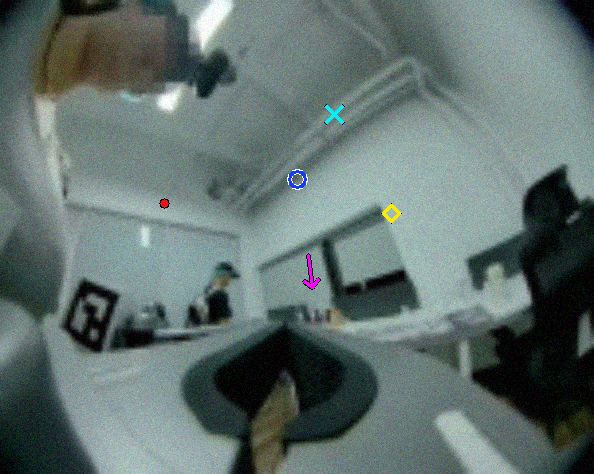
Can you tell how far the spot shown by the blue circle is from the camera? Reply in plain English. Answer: Around 2.30 m.
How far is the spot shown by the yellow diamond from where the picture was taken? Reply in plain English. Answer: Depth: 1.35 m.
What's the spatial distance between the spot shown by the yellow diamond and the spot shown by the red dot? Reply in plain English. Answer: Straight line: 2.94 m.
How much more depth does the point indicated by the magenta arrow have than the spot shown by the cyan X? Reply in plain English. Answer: I'd say 0.48 m.
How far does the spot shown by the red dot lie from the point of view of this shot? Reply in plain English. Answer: The spot shown by the red dot sits about 1.96 m away.
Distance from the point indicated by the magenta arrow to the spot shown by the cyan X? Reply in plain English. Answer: Roughly 2.04 m in a straight line.
